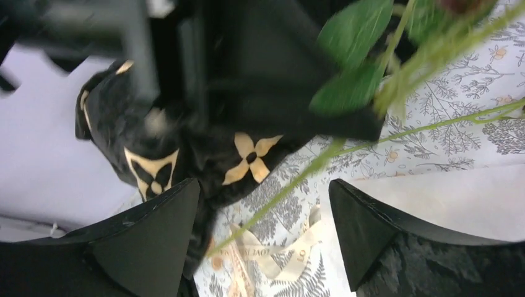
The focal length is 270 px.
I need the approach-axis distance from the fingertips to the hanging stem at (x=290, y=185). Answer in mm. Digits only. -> 173
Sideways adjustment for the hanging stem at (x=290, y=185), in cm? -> 4.5 to the right
